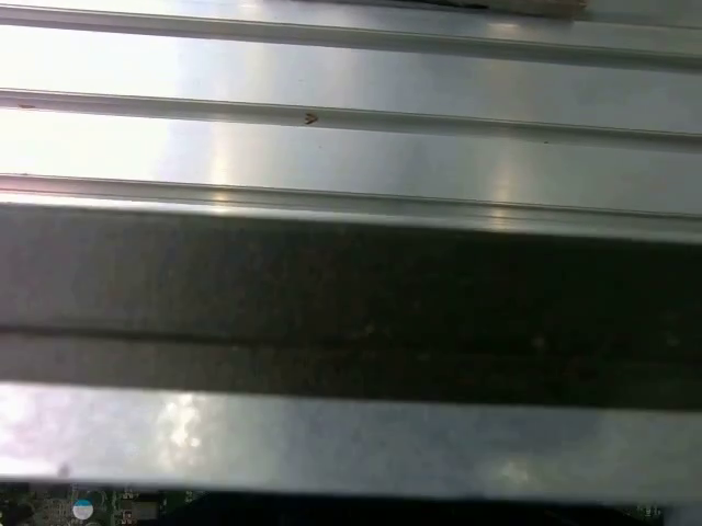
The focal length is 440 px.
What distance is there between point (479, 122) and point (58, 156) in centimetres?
20.0

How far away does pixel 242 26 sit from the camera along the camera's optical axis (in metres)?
0.207

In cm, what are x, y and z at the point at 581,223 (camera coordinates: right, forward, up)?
(11.5, 21.2, 2.2)

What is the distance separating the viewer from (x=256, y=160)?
8.17 inches

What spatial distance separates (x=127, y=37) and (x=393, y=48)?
0.414 ft

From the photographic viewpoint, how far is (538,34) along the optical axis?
0.692ft

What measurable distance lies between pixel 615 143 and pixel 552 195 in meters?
0.043

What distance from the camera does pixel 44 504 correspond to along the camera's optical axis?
172mm

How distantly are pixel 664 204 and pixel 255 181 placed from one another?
0.199 meters

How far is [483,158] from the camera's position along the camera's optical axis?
211 mm

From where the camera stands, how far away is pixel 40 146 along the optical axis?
0.202m

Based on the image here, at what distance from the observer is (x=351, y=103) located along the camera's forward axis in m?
0.208

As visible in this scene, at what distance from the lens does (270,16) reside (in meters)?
0.206

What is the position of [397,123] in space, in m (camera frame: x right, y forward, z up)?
(0.024, 0.211, 0.070)

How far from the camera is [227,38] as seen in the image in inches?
8.18

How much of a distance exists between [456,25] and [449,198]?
8.4 centimetres

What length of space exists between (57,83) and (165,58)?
5.2 centimetres

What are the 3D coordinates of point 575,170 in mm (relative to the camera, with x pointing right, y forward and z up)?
(111, 211, 48)
